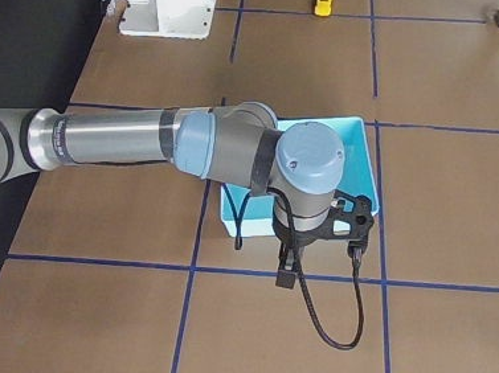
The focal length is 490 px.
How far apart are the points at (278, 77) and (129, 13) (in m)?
0.506
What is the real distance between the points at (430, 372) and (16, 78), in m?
1.126
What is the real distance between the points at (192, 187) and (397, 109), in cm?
55.6
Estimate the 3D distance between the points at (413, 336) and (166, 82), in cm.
86.0
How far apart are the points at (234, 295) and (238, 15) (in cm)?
83.6
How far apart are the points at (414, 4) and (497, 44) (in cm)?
27.1
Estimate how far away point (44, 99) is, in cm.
133.9
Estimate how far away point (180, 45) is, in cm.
139.6
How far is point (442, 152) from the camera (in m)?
1.189
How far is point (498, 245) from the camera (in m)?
1.054
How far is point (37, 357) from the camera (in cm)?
92.7
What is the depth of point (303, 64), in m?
1.356
